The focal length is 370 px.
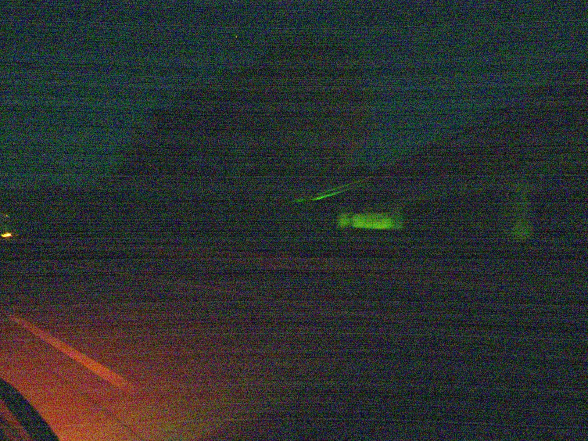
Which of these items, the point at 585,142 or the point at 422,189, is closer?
the point at 585,142

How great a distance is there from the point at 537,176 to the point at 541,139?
8.42m

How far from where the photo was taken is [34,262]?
50.6 feet

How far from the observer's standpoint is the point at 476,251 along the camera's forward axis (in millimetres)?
6945

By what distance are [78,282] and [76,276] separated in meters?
1.19

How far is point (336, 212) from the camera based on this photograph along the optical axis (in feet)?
130

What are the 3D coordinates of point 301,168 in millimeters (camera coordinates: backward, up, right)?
(-32482, 4510, 658)

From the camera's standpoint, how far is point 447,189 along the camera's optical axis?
26.9 m

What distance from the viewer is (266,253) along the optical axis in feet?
28.3

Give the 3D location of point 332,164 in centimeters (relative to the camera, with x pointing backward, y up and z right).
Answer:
(-2897, 434, 311)

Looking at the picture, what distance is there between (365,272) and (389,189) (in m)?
25.7

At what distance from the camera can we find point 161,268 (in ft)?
35.9

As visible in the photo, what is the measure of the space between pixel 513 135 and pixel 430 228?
25.7m

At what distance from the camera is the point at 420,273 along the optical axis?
617cm

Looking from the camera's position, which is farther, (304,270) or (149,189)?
(149,189)

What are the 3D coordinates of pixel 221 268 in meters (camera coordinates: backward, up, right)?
(-10.01, -1.25, -1.96)

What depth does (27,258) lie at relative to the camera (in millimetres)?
17141

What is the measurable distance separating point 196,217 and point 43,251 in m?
31.9

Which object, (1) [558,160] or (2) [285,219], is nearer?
(1) [558,160]

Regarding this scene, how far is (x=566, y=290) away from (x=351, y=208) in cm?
3416

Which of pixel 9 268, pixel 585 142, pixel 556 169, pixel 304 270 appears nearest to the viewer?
pixel 304 270

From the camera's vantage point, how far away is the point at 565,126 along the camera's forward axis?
14.6 meters

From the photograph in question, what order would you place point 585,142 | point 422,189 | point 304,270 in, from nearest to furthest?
point 304,270 → point 585,142 → point 422,189
